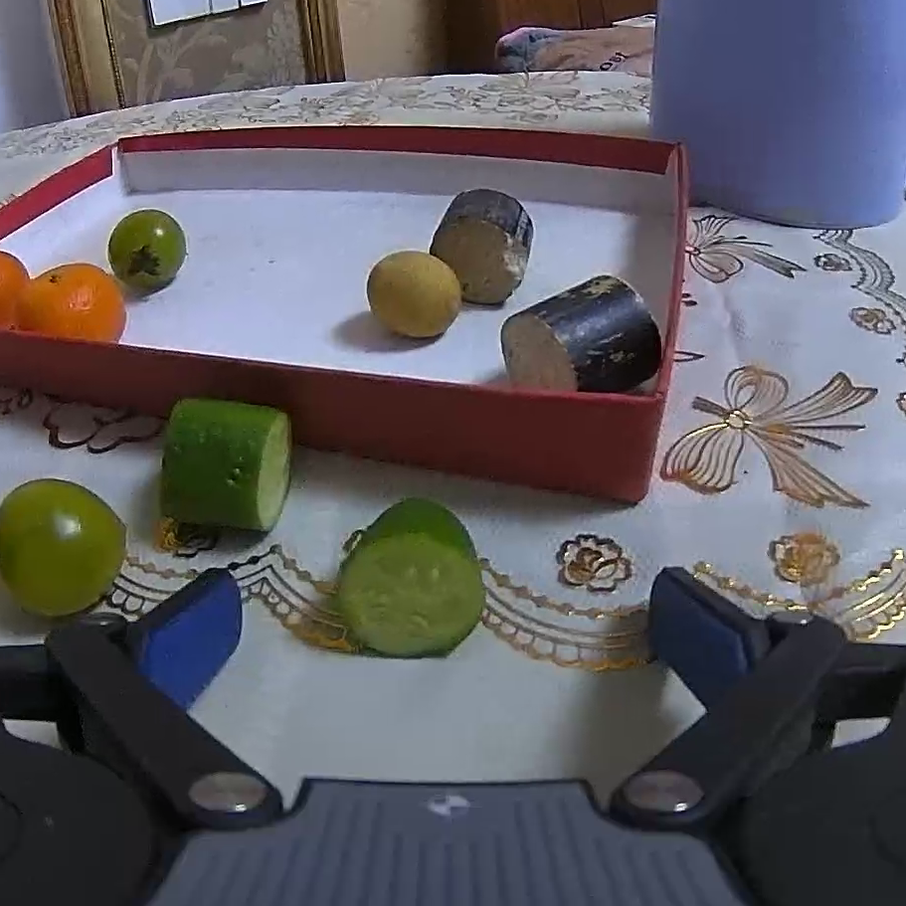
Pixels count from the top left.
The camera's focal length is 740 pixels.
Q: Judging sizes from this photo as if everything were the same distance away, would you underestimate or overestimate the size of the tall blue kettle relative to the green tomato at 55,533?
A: underestimate
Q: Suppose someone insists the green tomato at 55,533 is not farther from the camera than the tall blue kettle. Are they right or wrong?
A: right
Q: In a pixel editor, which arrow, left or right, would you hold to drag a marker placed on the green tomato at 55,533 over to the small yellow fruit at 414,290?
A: right
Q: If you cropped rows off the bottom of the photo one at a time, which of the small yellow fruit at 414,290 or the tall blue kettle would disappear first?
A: the small yellow fruit
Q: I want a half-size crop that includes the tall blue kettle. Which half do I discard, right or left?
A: left
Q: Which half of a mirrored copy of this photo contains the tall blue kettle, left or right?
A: left
